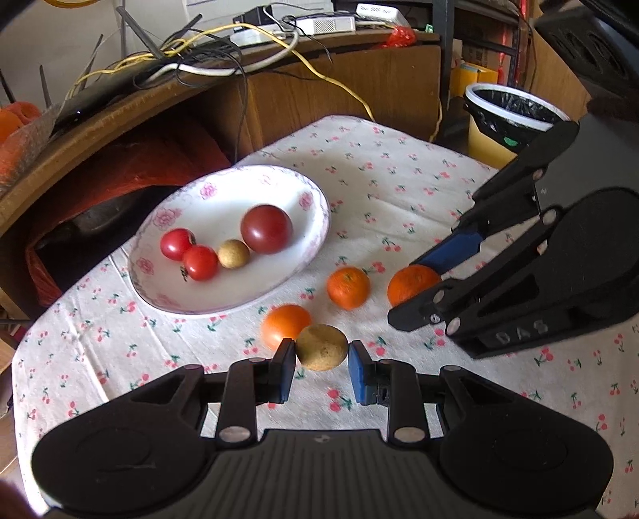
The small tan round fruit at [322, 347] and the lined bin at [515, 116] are 56 cm apart.
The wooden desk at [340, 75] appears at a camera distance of 37 cm.
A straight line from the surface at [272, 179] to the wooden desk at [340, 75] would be 23 cm long.
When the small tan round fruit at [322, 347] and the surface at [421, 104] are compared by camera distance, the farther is the surface at [421, 104].
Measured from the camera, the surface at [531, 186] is 12 cm away.
